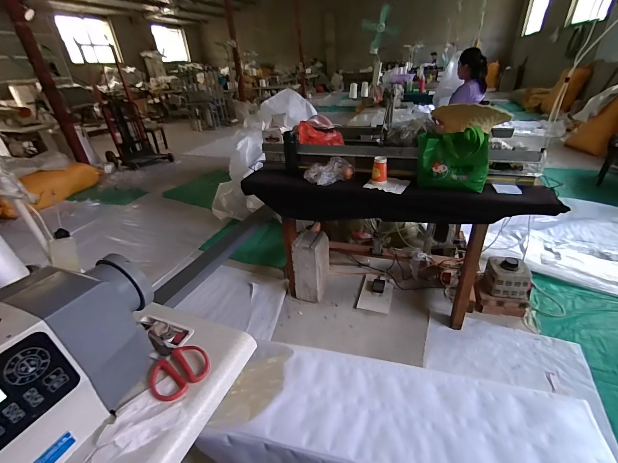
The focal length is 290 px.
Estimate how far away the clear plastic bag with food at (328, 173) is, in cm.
132.6
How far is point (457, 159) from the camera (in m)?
1.097
